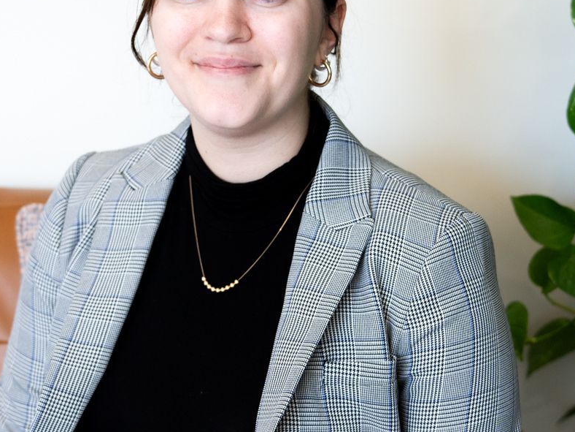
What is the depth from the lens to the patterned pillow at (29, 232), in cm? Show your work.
Opposite edges: (42, 202), (21, 270)
Physical size across the line of sight ~ 10.0 cm
Size in the image = sqrt((42 - 21)**2 + (270 - 202)**2) = 71 px
Focal length ~ 1190 px
Depth = focal length * physical size / size in the image = 1190 * 10.0 / 71 = 167.6 cm
